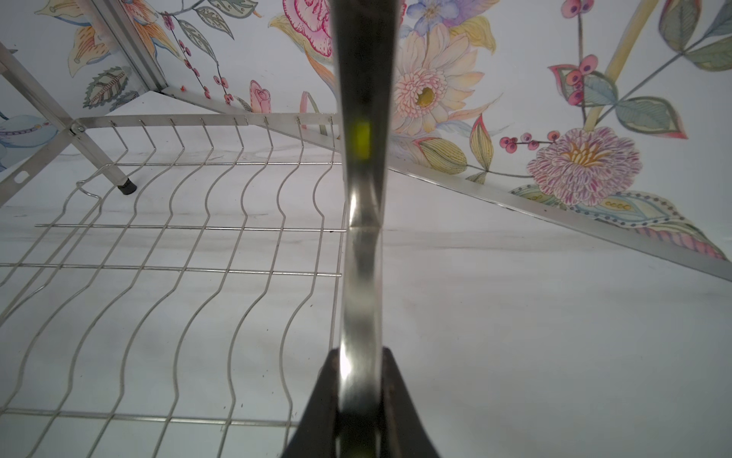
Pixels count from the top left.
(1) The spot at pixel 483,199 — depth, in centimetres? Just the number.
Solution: 30.4
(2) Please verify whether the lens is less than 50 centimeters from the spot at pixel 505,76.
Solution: yes
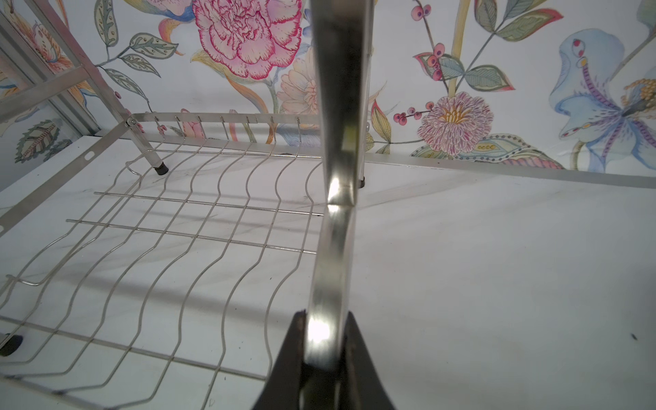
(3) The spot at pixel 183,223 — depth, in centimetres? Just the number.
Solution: 28.1
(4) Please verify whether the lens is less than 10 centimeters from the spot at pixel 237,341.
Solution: no
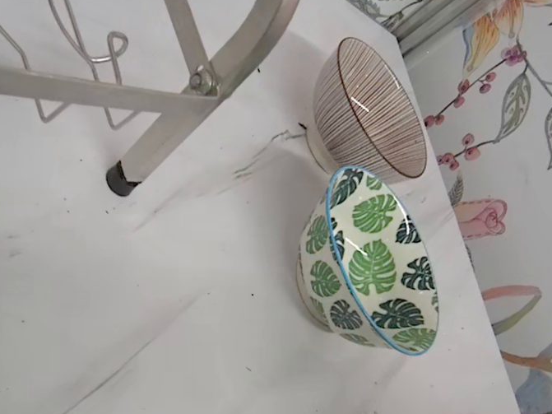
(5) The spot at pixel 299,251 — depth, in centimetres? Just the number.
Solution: 37.0
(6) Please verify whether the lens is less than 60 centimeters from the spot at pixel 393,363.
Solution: yes
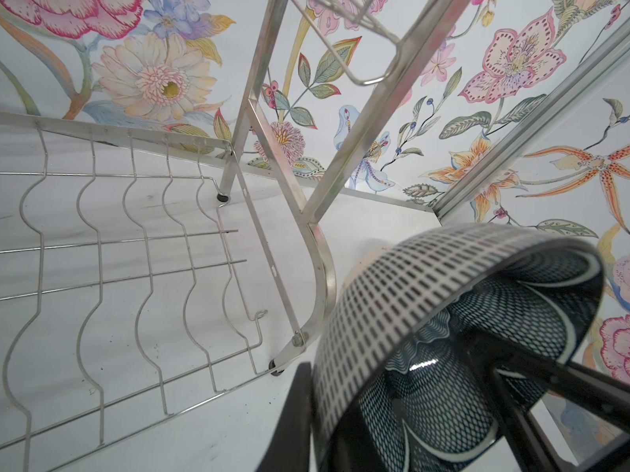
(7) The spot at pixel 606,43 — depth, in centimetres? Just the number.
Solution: 43.7
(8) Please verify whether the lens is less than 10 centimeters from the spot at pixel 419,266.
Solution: yes
